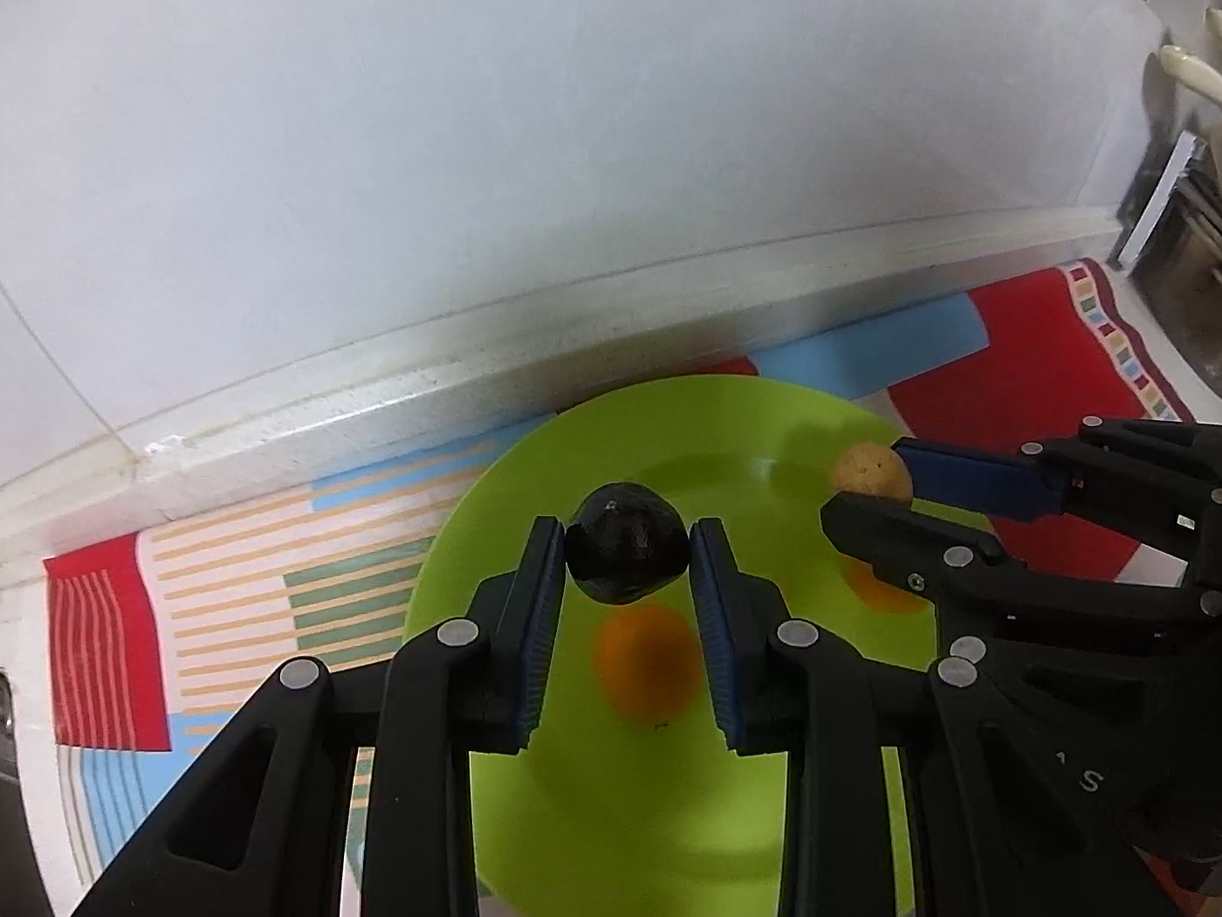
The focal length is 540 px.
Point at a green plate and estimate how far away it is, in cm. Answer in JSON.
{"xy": [615, 830], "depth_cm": 12.3}
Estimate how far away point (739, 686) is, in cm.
7.2
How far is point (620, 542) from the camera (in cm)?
11.0
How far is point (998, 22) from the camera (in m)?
0.147
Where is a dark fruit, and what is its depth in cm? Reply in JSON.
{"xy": [625, 543], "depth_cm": 11.0}
